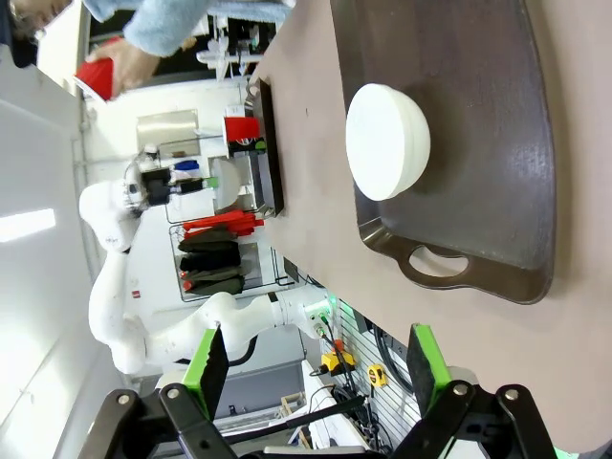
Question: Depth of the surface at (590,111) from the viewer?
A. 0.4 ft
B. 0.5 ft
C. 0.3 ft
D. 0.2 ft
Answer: B.

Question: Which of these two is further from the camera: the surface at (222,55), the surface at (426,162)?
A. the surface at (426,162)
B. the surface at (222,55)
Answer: B.

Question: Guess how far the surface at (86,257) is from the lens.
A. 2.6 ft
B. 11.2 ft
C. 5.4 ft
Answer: B.

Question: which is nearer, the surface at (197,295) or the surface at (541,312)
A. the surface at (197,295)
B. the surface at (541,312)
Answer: B.

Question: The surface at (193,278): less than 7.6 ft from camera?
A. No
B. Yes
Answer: A.

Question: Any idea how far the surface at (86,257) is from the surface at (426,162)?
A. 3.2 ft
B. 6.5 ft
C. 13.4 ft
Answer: C.

